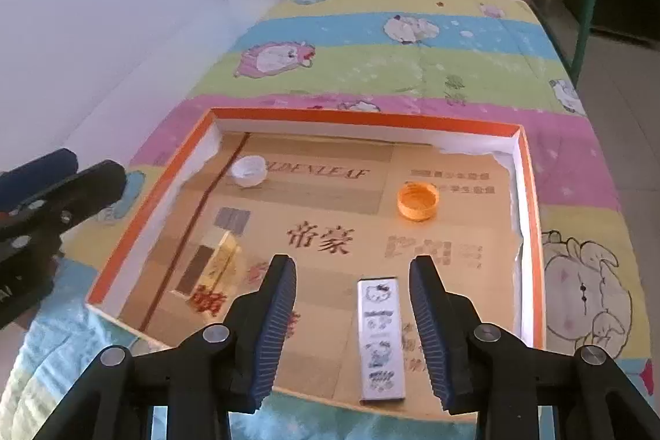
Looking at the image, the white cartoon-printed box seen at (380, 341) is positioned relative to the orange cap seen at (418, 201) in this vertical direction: down.
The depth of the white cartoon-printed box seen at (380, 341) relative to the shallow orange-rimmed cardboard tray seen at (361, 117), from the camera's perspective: closer.
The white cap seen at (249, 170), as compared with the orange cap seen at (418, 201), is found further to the left in the image.
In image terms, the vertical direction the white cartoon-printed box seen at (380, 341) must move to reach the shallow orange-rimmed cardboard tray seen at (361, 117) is up.
